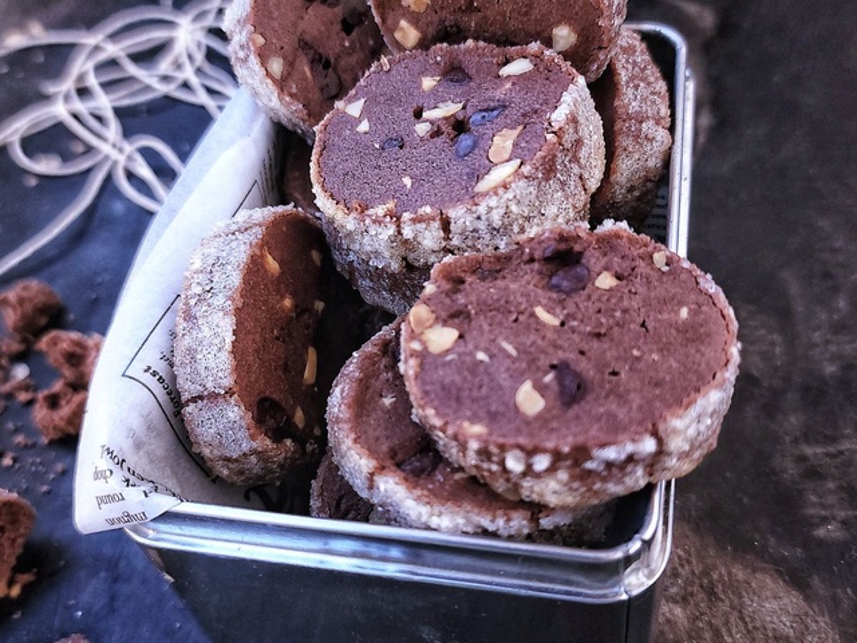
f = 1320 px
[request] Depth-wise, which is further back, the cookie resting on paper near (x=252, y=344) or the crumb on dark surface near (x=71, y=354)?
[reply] crumb on dark surface
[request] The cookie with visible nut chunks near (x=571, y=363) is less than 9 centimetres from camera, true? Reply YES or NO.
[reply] NO
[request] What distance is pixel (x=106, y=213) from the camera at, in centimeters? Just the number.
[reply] 30.3
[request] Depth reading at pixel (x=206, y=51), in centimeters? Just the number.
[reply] 33.3
